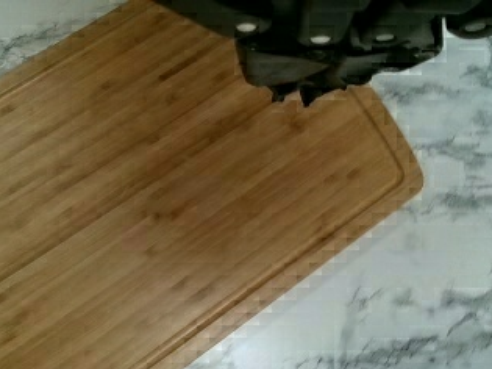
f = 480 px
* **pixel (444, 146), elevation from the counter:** 0 centimetres.
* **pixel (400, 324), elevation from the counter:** 0 centimetres.
